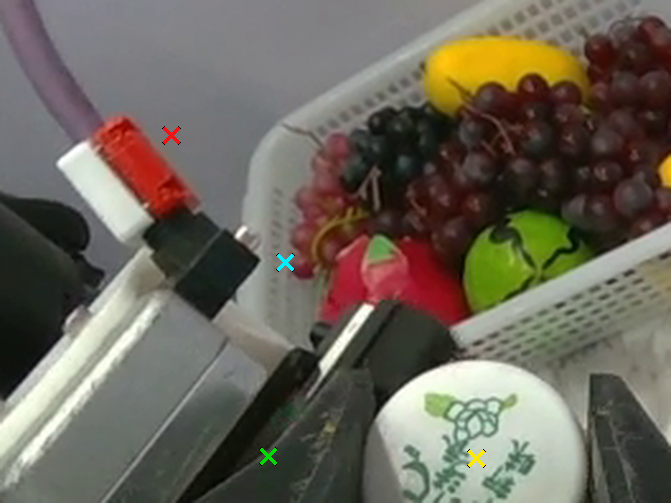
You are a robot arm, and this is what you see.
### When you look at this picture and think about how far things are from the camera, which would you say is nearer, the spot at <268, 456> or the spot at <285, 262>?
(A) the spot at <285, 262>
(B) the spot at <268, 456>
(B)

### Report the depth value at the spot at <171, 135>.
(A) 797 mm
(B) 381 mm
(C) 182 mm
(A)

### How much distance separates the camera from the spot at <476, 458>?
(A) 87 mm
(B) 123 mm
(B)

